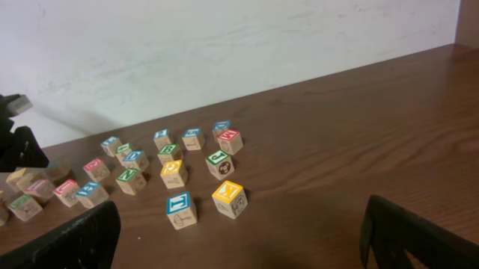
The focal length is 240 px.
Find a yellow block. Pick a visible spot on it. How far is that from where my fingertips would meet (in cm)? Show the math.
Where the fingertips would meet: pixel (236, 222), depth ≈ 9.5 cm
Yellow block: pixel (228, 190), depth ≈ 30.1 cm
Ahead = object depth − fingertip depth = 30.1 − 9.5 = 20.6 cm
Right of the fingertips ≈ -1.0 cm
Down from the fingertips ≈ 3.6 cm
Total distance = √(ahead² + right² + down²) = √(20.6² + (-1.0)² + 3.6²) = 20.9 cm
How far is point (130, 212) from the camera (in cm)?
35.8
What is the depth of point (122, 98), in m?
0.604
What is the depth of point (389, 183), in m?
0.290
